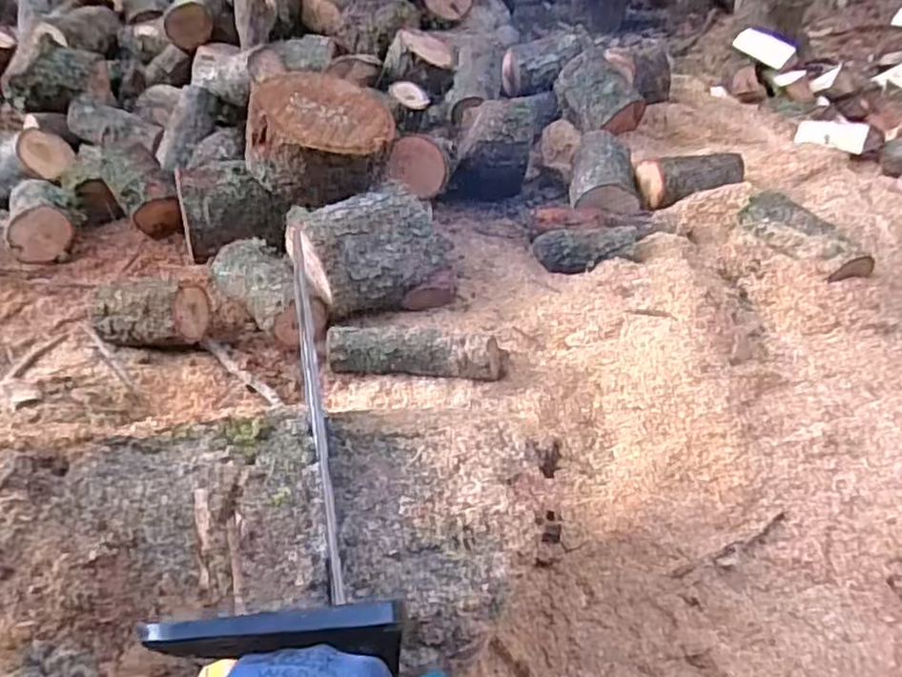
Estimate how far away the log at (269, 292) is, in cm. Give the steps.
Edge pixels: (222, 247), (321, 339)
True size ≈ 24.7 cm
Size in the image = √((321 − 222)² + (339 − 247)²) = 135 px
Focal length ≈ 670 px
Distance from the camera = focal length × true size ÷ size in the image = 670 × 24.7 ÷ 135 = 122.6 cm
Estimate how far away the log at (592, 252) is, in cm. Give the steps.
Edge pixels: (531, 245), (638, 240)
True size ≈ 21.8 cm
Size in the image = √((638 − 531)² + (245 − 240)²) = 107 px
Distance from the camera = focal length × true size ÷ size in the image = 670 × 21.8 ÷ 107 = 136.5 cm
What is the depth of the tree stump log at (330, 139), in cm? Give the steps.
Edge pixels: (245, 137), (395, 137)
True size ≈ 29.0 cm
Size in the image = 395 − 245 = 150 px
Distance from the camera = focal length × true size ÷ size in the image = 670 × 29.0 ÷ 150 = 129.5 cm
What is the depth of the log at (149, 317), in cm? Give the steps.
Edge pixels: (88, 313), (211, 313)
True size ≈ 21.0 cm
Size in the image = 211 − 88 = 123 px
Distance from the camera = focal length × true size ÷ size in the image = 670 × 21.0 ÷ 123 = 114.4 cm
